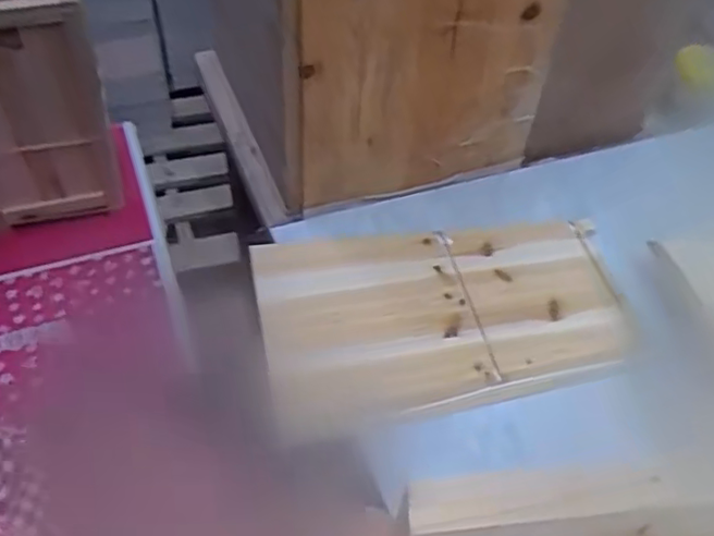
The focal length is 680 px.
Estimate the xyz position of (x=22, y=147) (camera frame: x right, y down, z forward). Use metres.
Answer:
(-0.495, -0.178, 1.012)

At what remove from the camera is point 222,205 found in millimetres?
1655

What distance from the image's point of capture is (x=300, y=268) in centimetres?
69.8

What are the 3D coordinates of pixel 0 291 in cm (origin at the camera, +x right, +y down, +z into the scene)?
(-53.8, 3.5, 103.3)

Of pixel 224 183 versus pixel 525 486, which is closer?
pixel 525 486

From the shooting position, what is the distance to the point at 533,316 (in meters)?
0.66

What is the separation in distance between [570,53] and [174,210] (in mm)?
1171

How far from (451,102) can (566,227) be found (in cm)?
18.6

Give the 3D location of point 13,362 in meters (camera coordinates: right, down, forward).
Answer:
(-0.483, 0.132, 0.962)

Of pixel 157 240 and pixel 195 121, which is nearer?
pixel 157 240

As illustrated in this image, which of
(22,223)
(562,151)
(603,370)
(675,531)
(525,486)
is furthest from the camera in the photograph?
(22,223)

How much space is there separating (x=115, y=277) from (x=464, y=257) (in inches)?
23.54

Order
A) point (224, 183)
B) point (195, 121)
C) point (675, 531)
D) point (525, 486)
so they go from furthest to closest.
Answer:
point (195, 121) → point (224, 183) → point (675, 531) → point (525, 486)

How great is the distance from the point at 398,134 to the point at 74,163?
569 mm

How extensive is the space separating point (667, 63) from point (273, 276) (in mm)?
700

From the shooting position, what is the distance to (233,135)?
0.90 metres

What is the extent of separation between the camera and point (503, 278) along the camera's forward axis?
0.69 meters

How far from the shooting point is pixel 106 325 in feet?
3.38

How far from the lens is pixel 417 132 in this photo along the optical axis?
76.8 cm

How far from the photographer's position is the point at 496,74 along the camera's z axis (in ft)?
2.42

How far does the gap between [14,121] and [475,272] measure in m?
0.70

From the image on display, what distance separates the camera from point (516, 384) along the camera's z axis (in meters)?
0.62

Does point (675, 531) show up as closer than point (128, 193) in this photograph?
Yes
